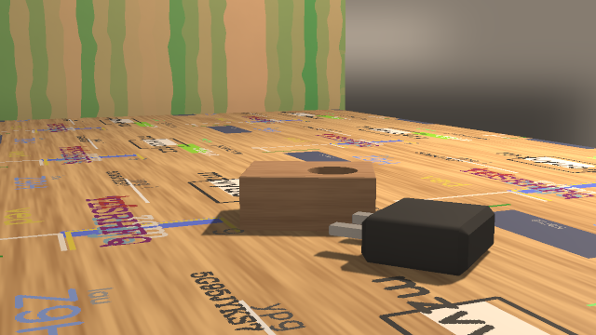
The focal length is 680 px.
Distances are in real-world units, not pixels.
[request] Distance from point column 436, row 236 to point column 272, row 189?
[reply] 9 centimeters
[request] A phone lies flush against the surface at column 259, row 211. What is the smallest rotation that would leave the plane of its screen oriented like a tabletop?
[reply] 90 degrees
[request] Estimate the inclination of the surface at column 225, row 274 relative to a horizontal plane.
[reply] 0 degrees
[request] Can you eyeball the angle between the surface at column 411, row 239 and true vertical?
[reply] 0 degrees
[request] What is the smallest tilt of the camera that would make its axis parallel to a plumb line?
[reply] 81 degrees
